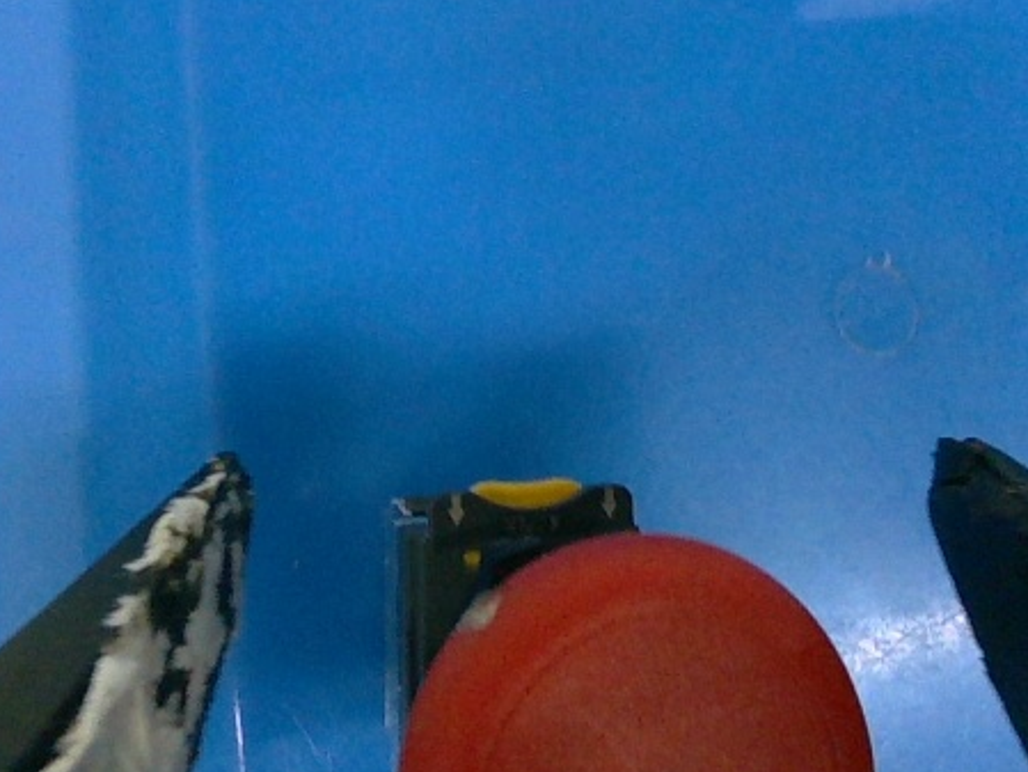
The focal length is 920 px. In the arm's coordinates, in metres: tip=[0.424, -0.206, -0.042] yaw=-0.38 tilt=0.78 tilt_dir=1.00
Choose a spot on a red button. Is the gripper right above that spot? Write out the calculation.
Red button: at (637, 674)
Where the gripper would land: (567, 481)
Gap right in the image ≈ -0.004 m
Gap up in the image ≈ -0.016 m
Image right, in the arm's axes = (cos(yaw), sin(yaw)) = (cos(-0.38), sin(-0.38)) = (0.929, -0.371)
Image up, in the arm's axes = (-sin(yaw), cos(yaw)) = (0.371, 0.929)
Move = gap right * image right + gap up * image up = -0.004 * (0.929, -0.371) + (-0.016) * (0.371, 0.929) = (-0.010, -0.013) m
Target = tip + move = (0.424, -0.206) + (-0.010, -0.013) = (0.414, -0.219) m
Length of the move = sqrt((-0.010)^2 + (-0.013)^2) = 0.016 m
Lined up (within 0.02 m)? 0.016 < 0.02, so yes
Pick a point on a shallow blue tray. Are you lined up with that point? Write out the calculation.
Shallow blue tray: at (452, 115)
Where the gripper would land: (567, 481)
Gap right in the image ≈ -0.011 m
Gap up in the image ≈ 0.058 m
Image right, in the arm's axes = (cos(yaw), sin(yaw)) = (cos(-0.38), sin(-0.38)) = (0.929, -0.371)
Image up, in the arm's axes = (-sin(yaw), cos(yaw)) = (0.371, 0.929)
Move = gap right * image right + gap up * image up = -0.011 * (0.929, -0.371) + 0.058 * (0.371, 0.929) = (0.011, 0.058) m
Target = tip + move = (0.424, -0.206) + (0.011, 0.058) = (0.435, -0.148) m
Length of the move = sqrt(0.011^2 + 0.058^2) = 0.059 m
Lined up (within 0.02 m)? 0.059 >= 0.02, so no
